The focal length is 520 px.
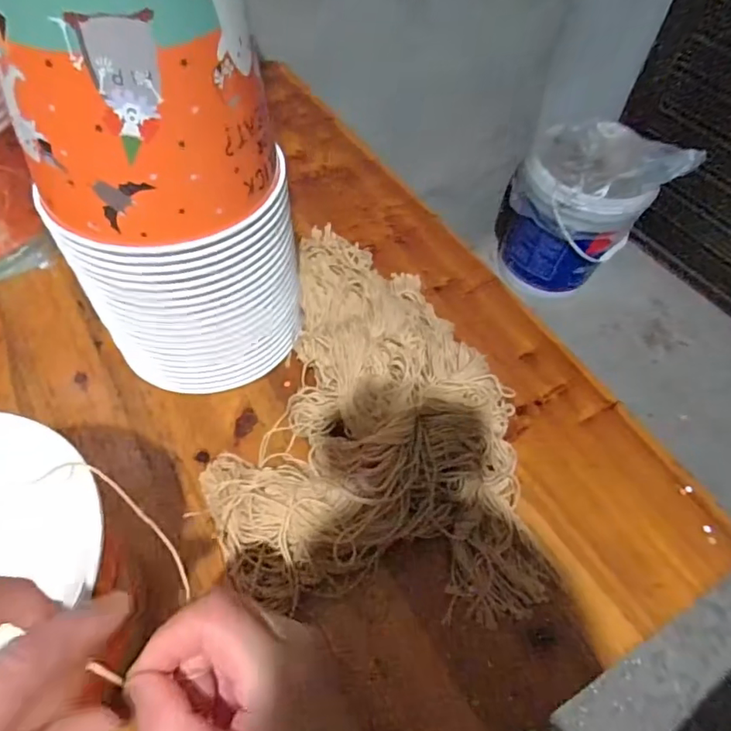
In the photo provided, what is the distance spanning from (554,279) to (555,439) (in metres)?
1.066

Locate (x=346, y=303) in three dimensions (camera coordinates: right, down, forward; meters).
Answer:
(-0.017, -0.054, 0.456)

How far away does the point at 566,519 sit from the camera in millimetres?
408

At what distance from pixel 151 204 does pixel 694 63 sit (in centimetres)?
162.3

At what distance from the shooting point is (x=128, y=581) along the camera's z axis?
336mm

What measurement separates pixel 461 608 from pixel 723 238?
61.78 inches

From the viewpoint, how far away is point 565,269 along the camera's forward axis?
4.532 feet

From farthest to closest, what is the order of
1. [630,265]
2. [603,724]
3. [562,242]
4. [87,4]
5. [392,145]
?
[630,265], [562,242], [392,145], [603,724], [87,4]

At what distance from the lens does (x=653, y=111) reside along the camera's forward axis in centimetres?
150.0

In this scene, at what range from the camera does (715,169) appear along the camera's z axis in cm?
140.6

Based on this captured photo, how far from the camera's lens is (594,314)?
163.3 cm

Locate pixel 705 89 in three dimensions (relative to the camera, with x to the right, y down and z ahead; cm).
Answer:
(90.4, -73.3, 139.1)

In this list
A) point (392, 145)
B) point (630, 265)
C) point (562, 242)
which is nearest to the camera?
point (392, 145)

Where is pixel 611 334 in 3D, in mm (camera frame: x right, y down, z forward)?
(750, -96, 1597)

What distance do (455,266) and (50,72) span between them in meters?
0.395

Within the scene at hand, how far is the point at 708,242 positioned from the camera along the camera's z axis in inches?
60.39

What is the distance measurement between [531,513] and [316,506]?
0.558ft

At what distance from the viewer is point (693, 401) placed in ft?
4.794

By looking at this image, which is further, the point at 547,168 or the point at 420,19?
the point at 547,168

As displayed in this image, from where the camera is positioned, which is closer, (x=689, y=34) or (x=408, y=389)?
(x=408, y=389)

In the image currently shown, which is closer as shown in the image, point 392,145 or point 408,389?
point 408,389

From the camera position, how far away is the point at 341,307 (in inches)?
17.83

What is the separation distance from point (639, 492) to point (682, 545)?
47 millimetres
